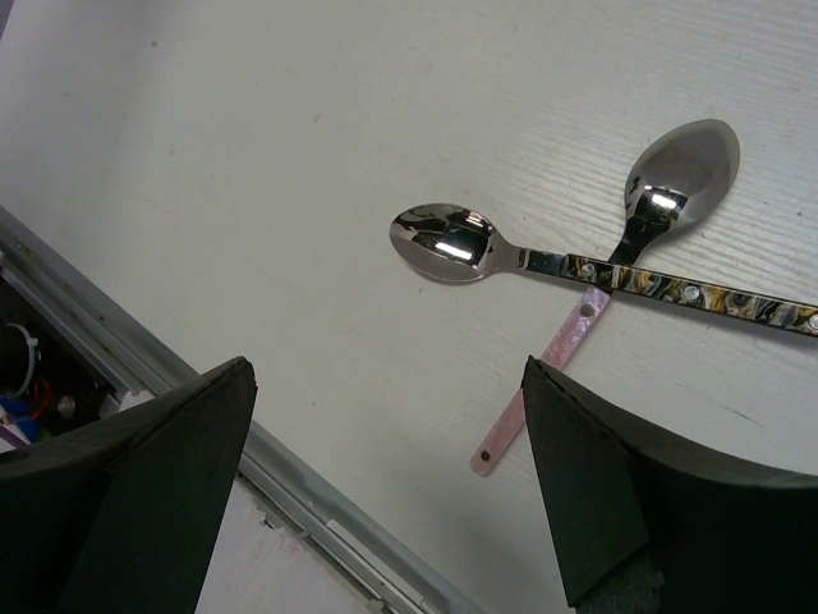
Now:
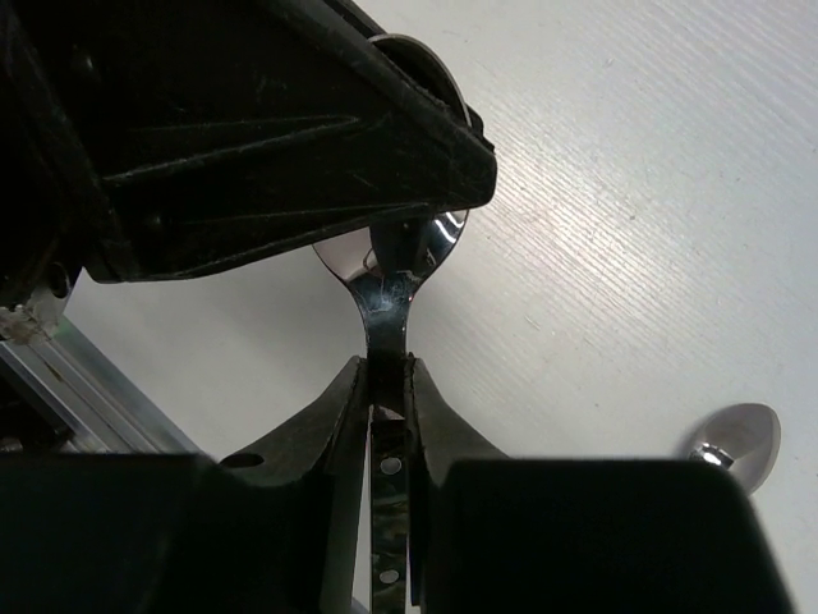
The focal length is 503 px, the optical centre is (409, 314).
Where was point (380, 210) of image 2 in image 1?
moved
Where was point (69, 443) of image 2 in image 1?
[110, 397]
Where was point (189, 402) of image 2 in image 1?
[187, 332]
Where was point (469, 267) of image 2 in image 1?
[382, 133]
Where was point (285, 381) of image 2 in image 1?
[253, 289]
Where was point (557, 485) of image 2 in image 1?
on the gripper
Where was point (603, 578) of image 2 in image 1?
on the gripper
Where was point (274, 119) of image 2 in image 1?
out of view
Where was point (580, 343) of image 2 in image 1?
[494, 163]
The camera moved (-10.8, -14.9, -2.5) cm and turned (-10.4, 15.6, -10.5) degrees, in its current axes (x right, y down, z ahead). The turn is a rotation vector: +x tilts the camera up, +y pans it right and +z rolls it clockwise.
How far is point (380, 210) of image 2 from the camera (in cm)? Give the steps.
In image 1: it moved, so can't triangulate
Depth by eye ≈ 11.3 cm
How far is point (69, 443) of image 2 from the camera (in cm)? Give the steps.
In image 1: (110, 397)
Lens distortion: small
With the camera's turn undone = (110, 397) rotated by (10.4, -15.6, 10.5) degrees = (-120, 230)
Parallax in y = 230 − 443 = -213 px
Pixels from centre = 230 − 314 = -84 px
Depth = (focal length × move down − pixels from centre × move ahead) ÷ parallax = (503 × (-14.9) − (-84) × (-2.5)) ÷ (-213) = (-7494.7 − 210) ÷ (-213) = -7704.7 ÷ (-213) = 36.2 cm
